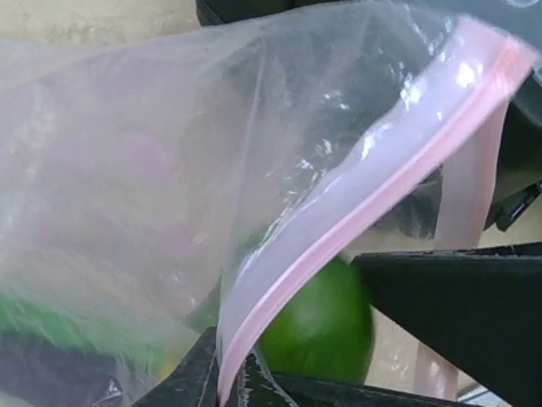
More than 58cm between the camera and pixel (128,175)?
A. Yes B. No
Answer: B
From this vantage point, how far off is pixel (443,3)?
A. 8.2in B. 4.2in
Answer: A
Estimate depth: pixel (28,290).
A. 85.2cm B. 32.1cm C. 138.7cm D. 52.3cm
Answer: B
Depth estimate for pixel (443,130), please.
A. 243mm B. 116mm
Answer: B
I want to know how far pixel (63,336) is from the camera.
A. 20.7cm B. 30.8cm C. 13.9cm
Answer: B
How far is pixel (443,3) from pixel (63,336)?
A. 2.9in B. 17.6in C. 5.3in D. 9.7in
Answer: D
